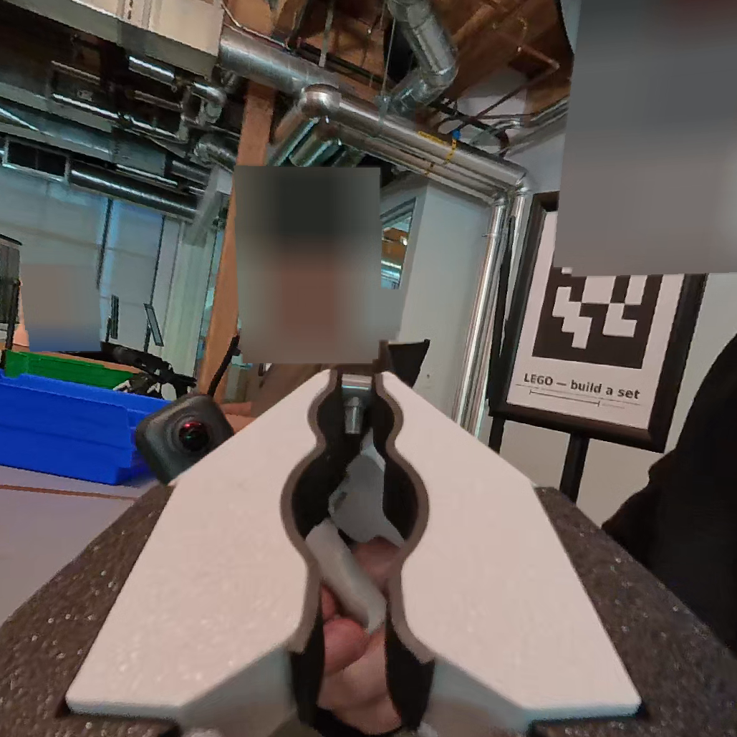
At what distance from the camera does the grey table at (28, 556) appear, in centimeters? Approx. 42.7 cm.
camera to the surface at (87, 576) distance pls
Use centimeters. Approx. 7.6 cm.
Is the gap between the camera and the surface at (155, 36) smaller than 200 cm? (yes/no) No.
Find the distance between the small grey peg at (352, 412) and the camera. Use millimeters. Approx. 134 mm.
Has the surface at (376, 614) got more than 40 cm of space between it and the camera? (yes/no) No.
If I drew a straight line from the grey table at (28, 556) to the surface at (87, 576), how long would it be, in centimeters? Approx. 43.4 cm.
